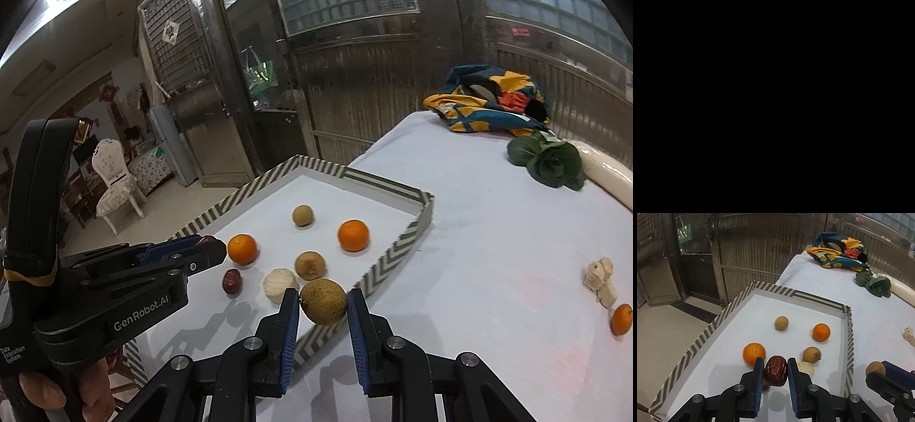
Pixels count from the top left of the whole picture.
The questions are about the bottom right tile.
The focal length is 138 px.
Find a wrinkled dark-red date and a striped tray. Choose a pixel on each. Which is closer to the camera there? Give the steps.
Wrinkled dark-red date: at (776, 373), depth ≈ 10.8 cm
Striped tray: at (849, 340), depth ≈ 21.2 cm
Depths: 10.8 < 21.2
Closer to the camera: wrinkled dark-red date
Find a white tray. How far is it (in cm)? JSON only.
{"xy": [731, 308], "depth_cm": 25.0}
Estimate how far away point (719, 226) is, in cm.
72.3
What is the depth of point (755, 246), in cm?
77.2
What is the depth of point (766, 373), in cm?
11.1
